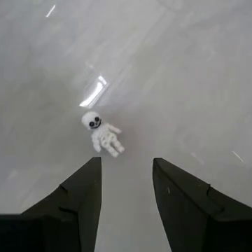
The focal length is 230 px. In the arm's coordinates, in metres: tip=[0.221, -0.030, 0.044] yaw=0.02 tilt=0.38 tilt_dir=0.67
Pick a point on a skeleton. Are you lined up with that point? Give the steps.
Skeleton: at (102, 132)
Where the gripper would land: (101, 148)
Error right in the image ≈ 0.000 m
Error up in the image ≈ 0.012 m
Image right, in the arm's axes = (cos(yaw), sin(yaw)) = (cos(0.02), sin(0.02)) = (1.000, 0.020)
Image up, in the arm's axes = (-sin(yaw), cos(yaw)) = (-0.020, 1.000)
Move = error right × image right + error up × image up = 0.000 × (1.000, 0.020) + 0.012 × (-0.020, 1.000) = (0.000, 0.012) m
Target = tip + move = (0.221, -0.030) + (0.000, 0.012) = (0.221, -0.018) m
Distance to move = √(0.000² + 0.012²) = 0.012 m
Lined up (within 0.02 m)? 0.012 < 0.02, so yes
